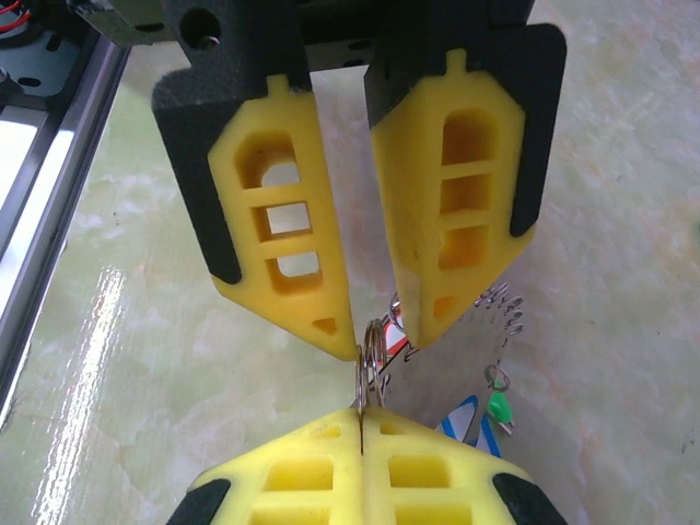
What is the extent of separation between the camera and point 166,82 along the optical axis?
2.66 inches

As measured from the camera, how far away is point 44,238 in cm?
20.8

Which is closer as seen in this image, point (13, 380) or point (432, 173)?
point (432, 173)

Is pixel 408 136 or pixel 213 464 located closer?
pixel 408 136

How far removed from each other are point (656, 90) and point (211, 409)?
467 mm

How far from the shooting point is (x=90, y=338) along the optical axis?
189 millimetres

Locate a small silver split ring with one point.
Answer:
(371, 356)

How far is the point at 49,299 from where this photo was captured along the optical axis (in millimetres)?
193

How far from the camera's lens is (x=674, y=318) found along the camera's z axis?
272 mm

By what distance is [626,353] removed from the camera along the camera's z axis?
0.251m

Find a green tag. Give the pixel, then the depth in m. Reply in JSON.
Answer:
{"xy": [500, 410], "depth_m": 0.209}

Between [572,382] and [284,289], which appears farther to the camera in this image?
[572,382]

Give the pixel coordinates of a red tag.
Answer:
(394, 340)

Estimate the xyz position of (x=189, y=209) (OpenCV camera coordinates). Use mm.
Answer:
(-29, -10, 76)

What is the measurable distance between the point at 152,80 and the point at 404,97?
240 mm

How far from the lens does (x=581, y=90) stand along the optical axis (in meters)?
0.369

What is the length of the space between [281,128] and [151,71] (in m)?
0.250

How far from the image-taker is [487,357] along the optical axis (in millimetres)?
133

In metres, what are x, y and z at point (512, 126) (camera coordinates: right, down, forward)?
(0.030, -0.025, 0.079)
